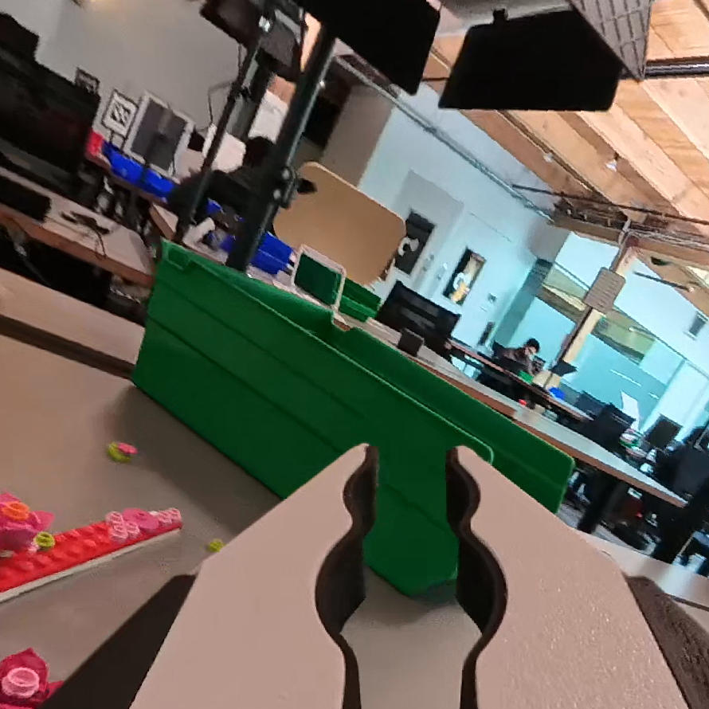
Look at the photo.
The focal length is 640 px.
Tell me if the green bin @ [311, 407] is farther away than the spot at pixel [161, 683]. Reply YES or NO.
YES
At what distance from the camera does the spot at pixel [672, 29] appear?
about 4.995 metres
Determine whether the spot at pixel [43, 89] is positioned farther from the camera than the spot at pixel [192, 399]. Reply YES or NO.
YES
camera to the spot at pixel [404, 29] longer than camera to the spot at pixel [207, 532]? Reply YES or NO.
YES
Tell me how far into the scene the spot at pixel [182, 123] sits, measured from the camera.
about 3.671 metres
